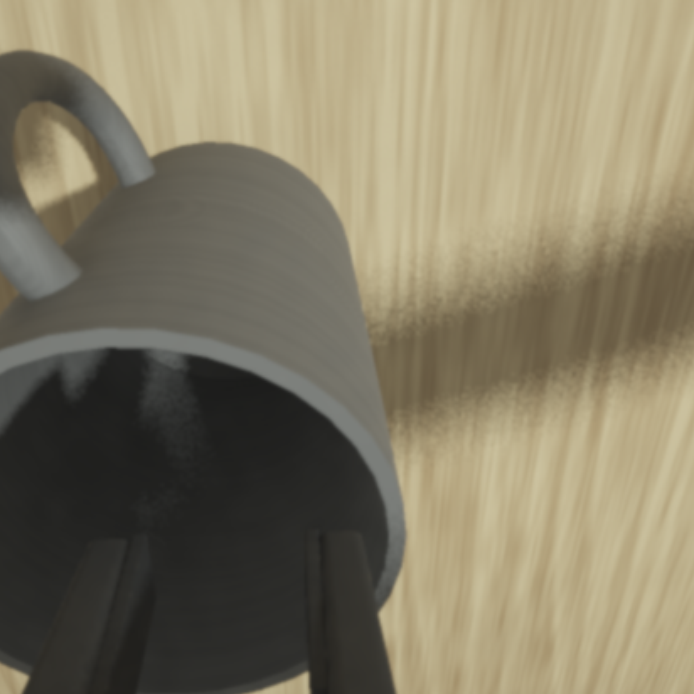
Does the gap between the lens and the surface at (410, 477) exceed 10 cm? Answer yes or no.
yes

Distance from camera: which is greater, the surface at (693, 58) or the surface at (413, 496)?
The surface at (413, 496), I'd say.

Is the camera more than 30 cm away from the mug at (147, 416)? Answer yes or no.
no

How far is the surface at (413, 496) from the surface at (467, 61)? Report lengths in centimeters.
Roughly 16.7 cm in a straight line.

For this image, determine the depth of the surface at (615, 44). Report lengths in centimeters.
The camera is 17.7 cm from the surface at (615, 44).

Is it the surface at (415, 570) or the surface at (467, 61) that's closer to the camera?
The surface at (467, 61) is nearer the lens.

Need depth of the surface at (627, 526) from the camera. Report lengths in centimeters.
Looks like 28.0 cm.

